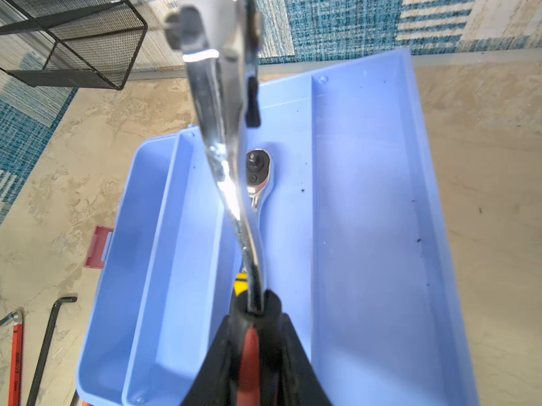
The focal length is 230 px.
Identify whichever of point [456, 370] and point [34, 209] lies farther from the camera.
Point [34, 209]
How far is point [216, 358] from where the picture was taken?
70 mm
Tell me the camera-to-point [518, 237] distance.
210 mm
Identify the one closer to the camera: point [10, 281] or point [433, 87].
Point [433, 87]
